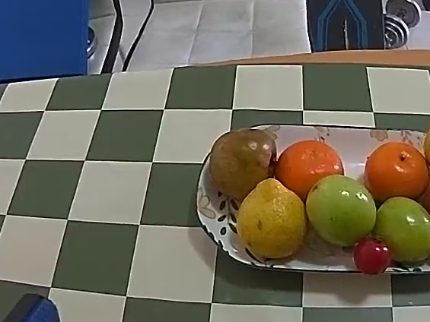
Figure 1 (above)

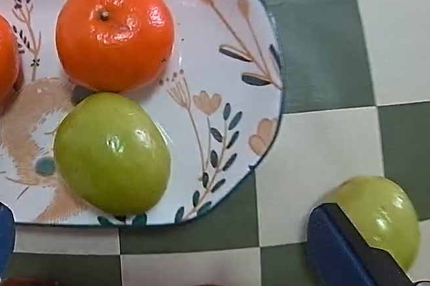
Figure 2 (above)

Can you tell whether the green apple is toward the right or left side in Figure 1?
Right.
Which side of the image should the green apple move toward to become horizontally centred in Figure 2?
Right.
